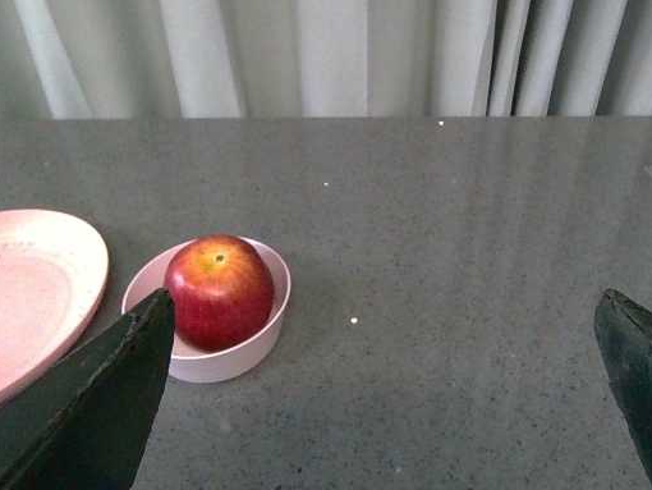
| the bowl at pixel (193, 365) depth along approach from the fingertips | 15.8 centimetres |
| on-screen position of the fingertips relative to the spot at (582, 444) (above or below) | above |
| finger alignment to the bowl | 10.8 centimetres to the left, 20.2 centimetres down |
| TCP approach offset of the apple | 18.6 centimetres |
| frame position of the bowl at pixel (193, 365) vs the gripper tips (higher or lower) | lower |
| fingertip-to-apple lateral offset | 9.1 centimetres to the left |
